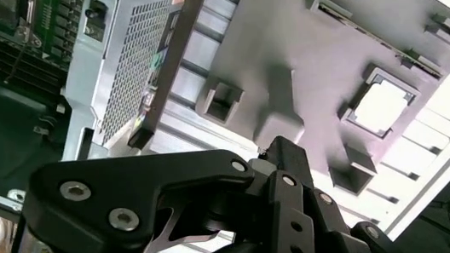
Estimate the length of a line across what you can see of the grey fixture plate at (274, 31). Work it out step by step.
Real span ≈ 21.6 cm
Opposite edges: (234, 15), (424, 104)
Span in the image = √((424 - 234)² + (104 - 15)²) = 210 px
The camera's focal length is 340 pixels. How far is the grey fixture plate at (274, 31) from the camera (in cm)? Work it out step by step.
Distance from the camera = focal length × real span / span in the image = 340 × 21.6 / 210 = 35.0 cm
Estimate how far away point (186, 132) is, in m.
0.394
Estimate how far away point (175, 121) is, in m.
0.387
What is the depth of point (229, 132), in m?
0.392
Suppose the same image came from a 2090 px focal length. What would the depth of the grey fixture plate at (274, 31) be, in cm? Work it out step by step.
Distance from the camera = focal length × real span / span in the image = 2090 × 21.6 / 210 = 215.0 cm
